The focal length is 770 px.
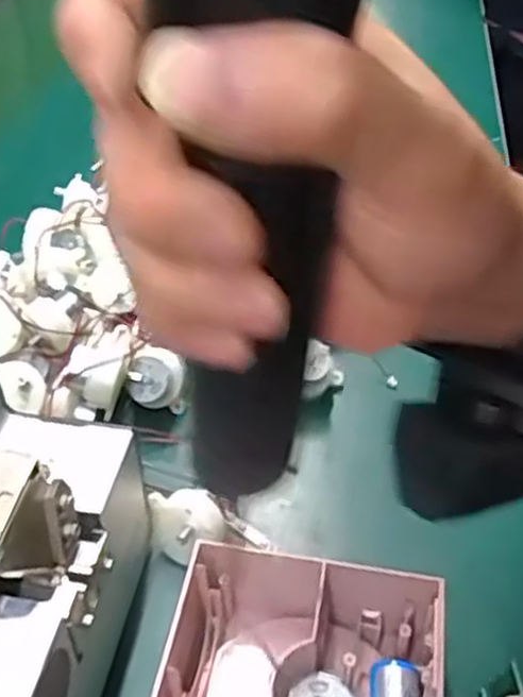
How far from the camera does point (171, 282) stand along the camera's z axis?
6.45 inches

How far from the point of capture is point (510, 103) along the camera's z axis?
1.033 meters

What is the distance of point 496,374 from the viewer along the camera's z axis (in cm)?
22.2

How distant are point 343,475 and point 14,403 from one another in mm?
165

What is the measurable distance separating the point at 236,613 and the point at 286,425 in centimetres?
15.5

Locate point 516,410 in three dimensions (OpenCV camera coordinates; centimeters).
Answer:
(7.1, 1.7, 22.0)

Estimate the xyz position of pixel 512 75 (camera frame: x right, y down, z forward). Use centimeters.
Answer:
(34.7, -37.3, 100.3)

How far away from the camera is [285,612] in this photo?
0.353 metres

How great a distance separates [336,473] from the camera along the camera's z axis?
0.391m

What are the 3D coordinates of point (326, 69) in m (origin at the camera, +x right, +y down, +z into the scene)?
(0.011, -0.046, 0.122)

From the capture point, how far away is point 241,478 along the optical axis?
9.07 inches

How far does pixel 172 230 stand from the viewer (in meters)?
0.155

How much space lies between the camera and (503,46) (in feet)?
3.285

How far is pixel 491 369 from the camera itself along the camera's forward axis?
0.224 metres
